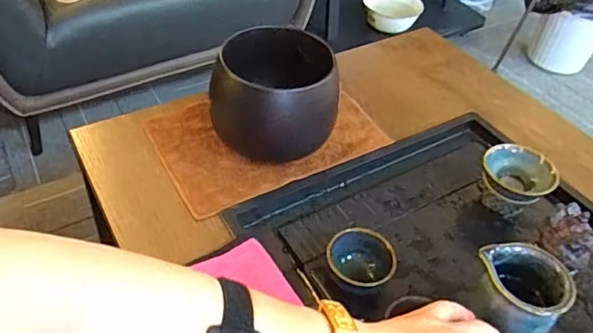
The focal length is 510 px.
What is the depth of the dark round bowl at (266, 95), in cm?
60.1
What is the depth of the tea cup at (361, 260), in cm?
49.8
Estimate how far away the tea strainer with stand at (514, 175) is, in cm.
57.0
